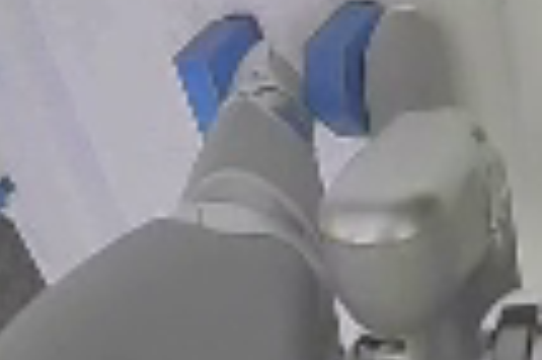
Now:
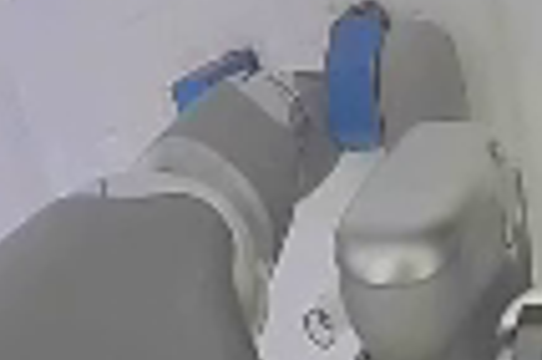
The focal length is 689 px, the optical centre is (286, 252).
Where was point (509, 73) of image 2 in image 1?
[511, 77]
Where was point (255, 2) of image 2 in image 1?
out of view
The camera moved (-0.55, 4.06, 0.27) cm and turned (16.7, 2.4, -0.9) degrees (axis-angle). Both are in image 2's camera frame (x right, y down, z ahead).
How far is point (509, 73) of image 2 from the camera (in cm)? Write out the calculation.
Match in image 1: (511, 77)
Lens distortion: too large to triangulate
Estimated depth ≈ 13.2 cm
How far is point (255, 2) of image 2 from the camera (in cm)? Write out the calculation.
Match in image 1: out of view, so can't triangulate
Estimated depth ≈ 15.3 cm
